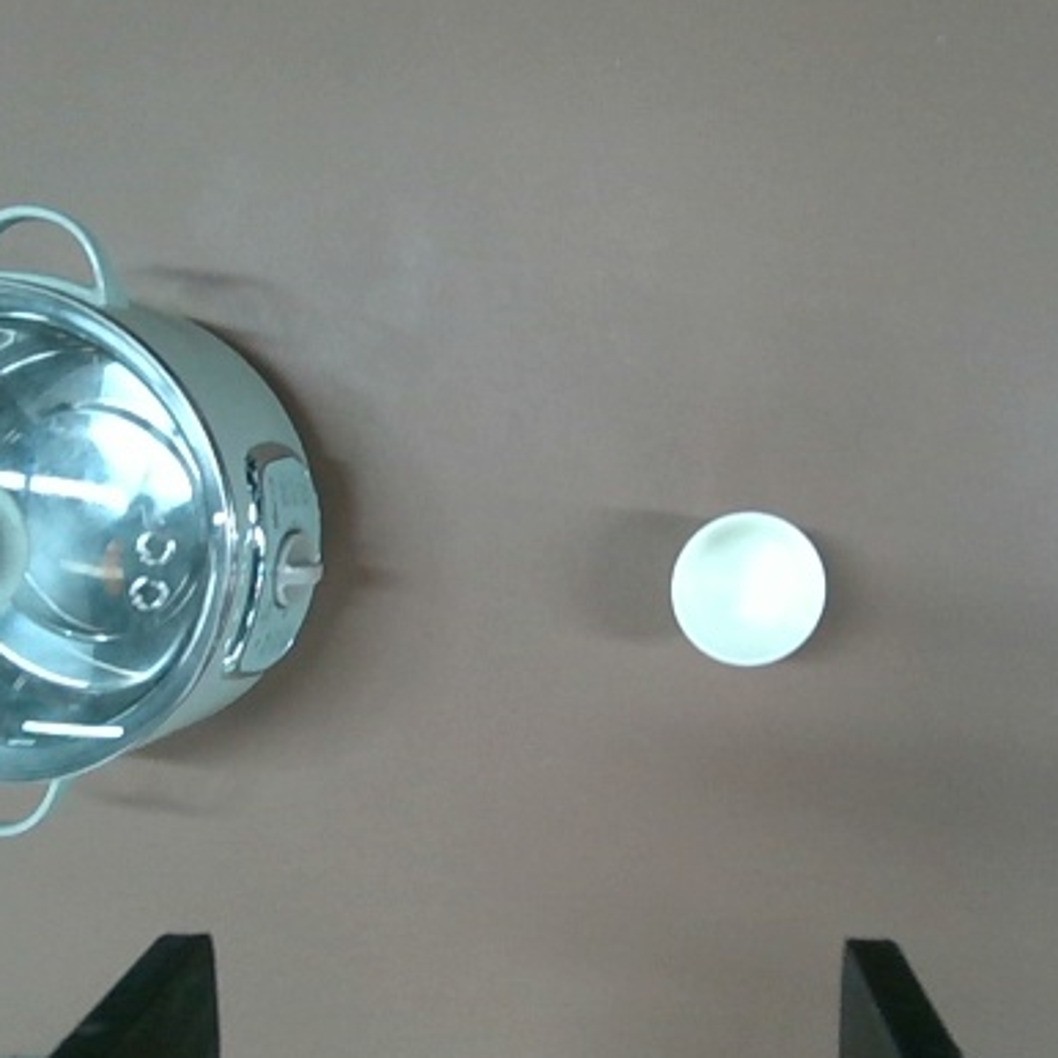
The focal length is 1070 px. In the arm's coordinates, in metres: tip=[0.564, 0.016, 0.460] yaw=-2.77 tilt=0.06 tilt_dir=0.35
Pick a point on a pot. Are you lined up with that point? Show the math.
Pot: at (4, 508)
Going straight down, the gripper lands at: (624, 631)
Error right in the picture: about -0.269 m
Error up in the picture: about 0.079 m
Picture right, in the arm's axes = (cos(yaw), sin(yaw)) = (cos(-2.77), sin(-2.77)) = (-0.932, -0.363)
Picture up, in the arm's axes = (-sin(yaw), cos(yaw)) = (0.363, -0.932)
Move = error right * picture right + error up * picture up = -0.269 * (-0.932, -0.363) + 0.079 * (0.363, -0.932) = (0.279, 0.024) m
New position = tip + move = (0.564, 0.016) + (0.279, 0.024) = (0.843, 0.040) m
Distance to move = sqrt(0.279^2 + 0.024^2) = 0.280 m
Lined up (within 0.02 m)? 0.280 >= 0.02, so no
